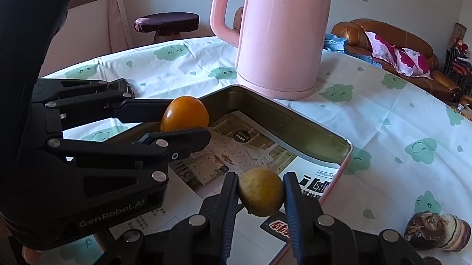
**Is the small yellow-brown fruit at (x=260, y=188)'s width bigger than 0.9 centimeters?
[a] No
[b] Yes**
b

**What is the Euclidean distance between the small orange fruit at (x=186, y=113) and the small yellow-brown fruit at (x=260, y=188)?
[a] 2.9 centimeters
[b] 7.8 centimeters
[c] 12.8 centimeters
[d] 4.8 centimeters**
b

